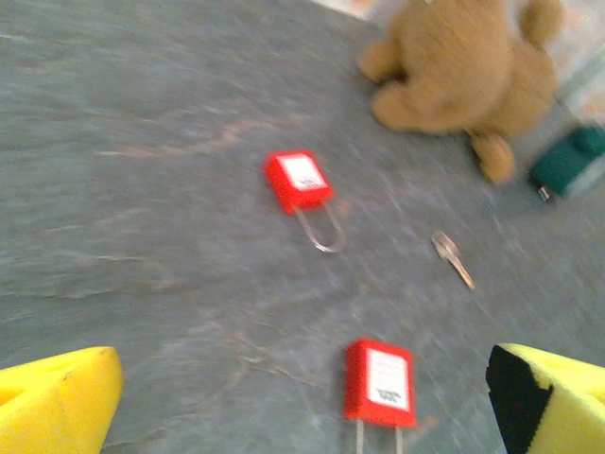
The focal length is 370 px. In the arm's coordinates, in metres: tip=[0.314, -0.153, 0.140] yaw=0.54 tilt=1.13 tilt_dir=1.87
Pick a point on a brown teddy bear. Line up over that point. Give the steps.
Brown teddy bear: at (463, 65)
Where the gripper would land: (195, 429)
Gap right in the image ≈ 0.174 m
Gap up in the image ≈ 0.291 m
Image right, in the arm's axes = (cos(yaw), sin(yaw)) = (cos(0.54), sin(0.54)) = (0.858, 0.514)
Image up, in the arm's axes = (-sin(yaw), cos(yaw)) = (-0.514, 0.858)
Move = gap right × image right + gap up × image up = 0.174 × (0.858, 0.514) + 0.291 × (-0.514, 0.858) = (0.000, 0.339) m
Target = tip + move = (0.314, -0.153) + (0.000, 0.339) = (0.314, 0.186) m
Distance to move = √(0.000² + 0.339²) = 0.339 m
Lined up to begin with (within 0.02 m)? 0.339 ≥ 0.02, so no
